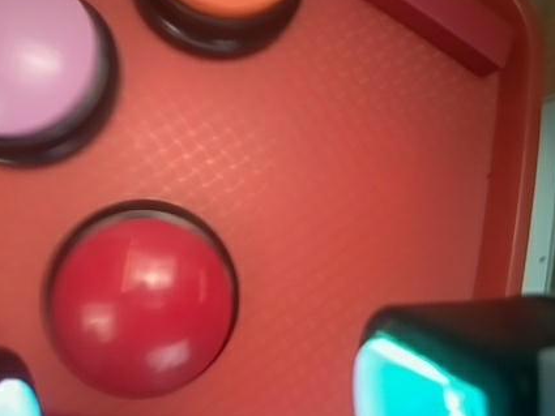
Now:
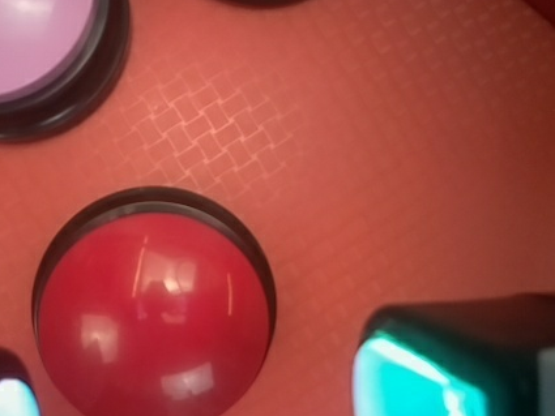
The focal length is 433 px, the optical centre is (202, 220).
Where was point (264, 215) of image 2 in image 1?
[228, 222]
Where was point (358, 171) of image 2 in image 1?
[302, 185]
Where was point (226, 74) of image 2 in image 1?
[195, 112]
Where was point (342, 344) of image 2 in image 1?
[295, 325]
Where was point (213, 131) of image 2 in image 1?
[186, 155]
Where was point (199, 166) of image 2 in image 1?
[175, 183]
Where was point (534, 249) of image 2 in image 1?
[450, 245]
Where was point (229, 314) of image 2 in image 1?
[200, 301]
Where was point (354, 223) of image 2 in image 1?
[300, 227]
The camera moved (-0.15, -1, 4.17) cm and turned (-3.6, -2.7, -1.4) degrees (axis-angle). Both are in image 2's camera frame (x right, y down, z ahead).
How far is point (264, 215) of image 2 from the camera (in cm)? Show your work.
Same point in image 1: (228, 222)
Lens distortion: small
Without the rotation = (228, 222) rotated by (3.6, 2.7, 1.4) degrees = (249, 196)
Parallax in y = 196 - 215 = -19 px
Pixels from centre = 196 - 220 = -24 px
Depth = (focal length * move down - pixels from centre * move ahead) / parallax = (433 * (-1) - (-24) * 4.17) / (-19) = (-433 - (-100.08)) / (-19) = -332.92 / (-19) = 17.5 cm
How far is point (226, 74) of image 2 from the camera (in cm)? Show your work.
Same point in image 1: (195, 112)
Lens distortion: small
Without the rotation = (195, 112) rotated by (3.6, 2.7, 1.4) degrees = (218, 83)
Parallax in y = 83 - 74 = 9 px, too small to triangulate
Depth by eye: about 16.5 cm
